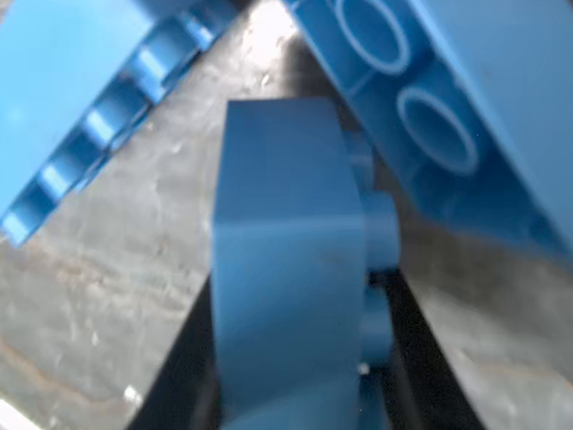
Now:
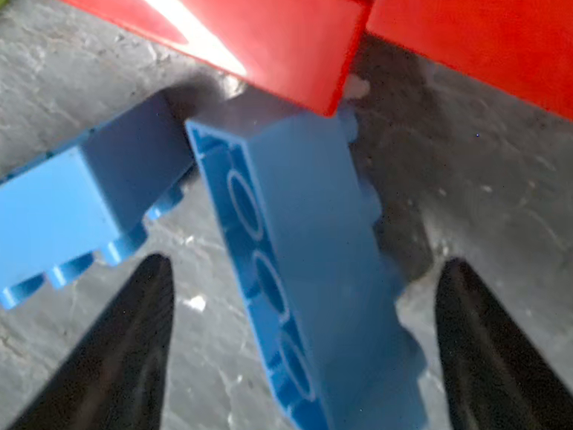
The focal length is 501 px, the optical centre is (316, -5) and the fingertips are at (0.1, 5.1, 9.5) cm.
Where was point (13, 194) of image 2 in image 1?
[16, 29]
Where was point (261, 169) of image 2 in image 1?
out of view
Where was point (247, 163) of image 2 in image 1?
out of view
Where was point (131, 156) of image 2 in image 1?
out of view
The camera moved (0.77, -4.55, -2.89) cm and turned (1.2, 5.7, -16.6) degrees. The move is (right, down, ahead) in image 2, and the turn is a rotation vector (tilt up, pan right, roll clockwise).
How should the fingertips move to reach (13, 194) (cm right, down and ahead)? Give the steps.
Same point in image 1: (16, 29)
Lens distortion: small
With the camera's turn undone = (16, 29) rotated by (-1.2, -5.7, 16.6) degrees = (-54, -59)
Disparity in y = -59 - 194 = -253 px
Pixels from centre = -59 - (-5) = -54 px
Depth = (focal length * move down - pixels from centre * move ahead) / disparity = (501 * (-4.55) - (-54) * (-2.89)) / (-253) = (-2279.55 - 156.06) / (-253) = -2435.61 / (-253) = 9.6 cm
Right of the camera ≈ -5.8 cm
Down from the camera ≈ 3.6 cm
Offset = (right, down, depth) - fingertips = (-5.8, 3.6, 9.6) - (0.1, 5.1, 9.5) = (-5.9, -1.5, 0.1) cm
If I closed now, would that point be between the fingertips? no
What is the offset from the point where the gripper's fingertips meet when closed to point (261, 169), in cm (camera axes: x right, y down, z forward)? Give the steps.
Same point in image 1: out of view, so can't triangulate
Depth by eye ≈ 8.2 cm
Right of the camera = (x - centre x) * depth / focal length = (261 - 316) * 8.2 / 501 = -0.9 cm
Down from the camera = (y - centre y) * depth / focal length = (169 - (-5)) * 8.2 / 501 = 2.8 cm
Offset = (right, down, depth) - fingertips = (-0.9, 2.8, 8.2) - (0.1, 5.1, 9.5) = (-1.0, -2.3, -1.3) cm
If I closed now, would that point be between the fingertips? no
